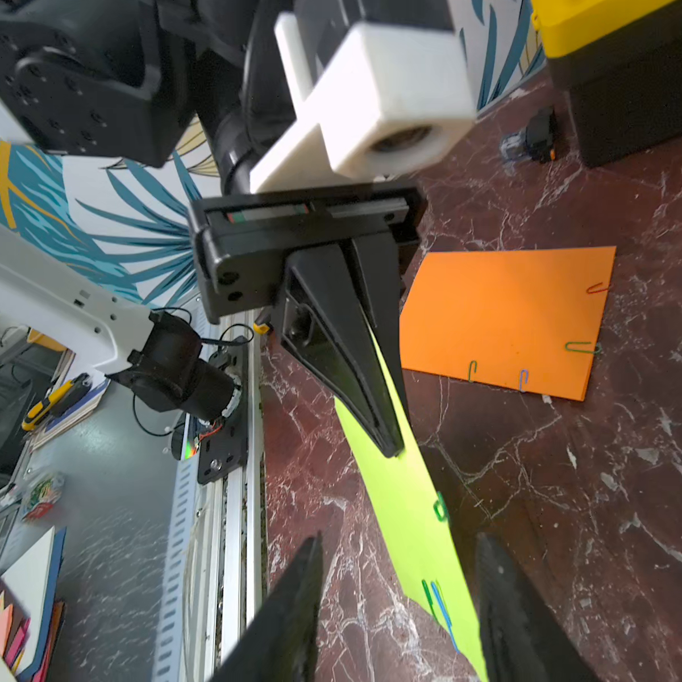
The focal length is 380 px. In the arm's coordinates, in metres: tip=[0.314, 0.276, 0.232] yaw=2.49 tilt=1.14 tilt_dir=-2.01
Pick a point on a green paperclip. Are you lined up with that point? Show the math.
Green paperclip: pixel (441, 507)
Spot straight below the gripper: (466, 581)
Offset right in the picture ≈ -0.002 m
Offset up in the picture ≈ 0.020 m
Picture right, in the arm's axes = (cos(yaw), sin(yaw)) = (cos(2.49), sin(2.49)) = (-0.795, 0.606)
Picture up, in the arm's axes = (-sin(yaw), cos(yaw)) = (-0.606, -0.795)
Move = offset right · picture right + offset up · picture up = -0.002 · (-0.795, 0.606) + 0.020 · (-0.606, -0.795) = (-0.011, -0.017) m
Goal = tip + move = (0.314, 0.276) + (-0.011, -0.017) = (0.303, 0.259) m
Length of the move = √((-0.011)² + (-0.017)²) = 0.02025 m
Lined up (within 0.02 m)? 0.02025 ≥ 0.02, so no
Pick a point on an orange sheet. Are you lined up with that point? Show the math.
Orange sheet: pixel (505, 319)
Spot straight below the gripper: (466, 581)
Offset right in the picture ≈ 0.015 m
Offset up in the picture ≈ 0.223 m
Picture right, in the arm's axes = (cos(yaw), sin(yaw)) = (cos(2.49), sin(2.49)) = (-0.795, 0.606)
Picture up, in the arm's axes = (-sin(yaw), cos(yaw)) = (-0.606, -0.795)
Move = offset right · picture right + offset up · picture up = 0.015 · (-0.795, 0.606) + 0.223 · (-0.606, -0.795) = (-0.147, -0.168) m
Goal = tip + move = (0.314, 0.276) + (-0.147, -0.168) = (0.167, 0.108) m
Length of the move = √((-0.147)² + (-0.168)²) = 0.223 m
Lined up (within 0.02 m)? 0.223 ≥ 0.02, so no
